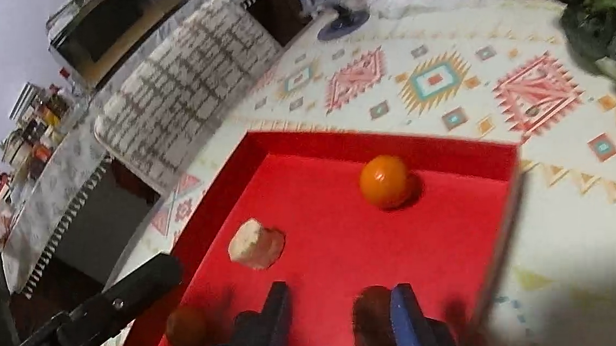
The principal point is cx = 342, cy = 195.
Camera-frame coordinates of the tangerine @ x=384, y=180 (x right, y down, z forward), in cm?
[2.6, -1.4, 18.6]

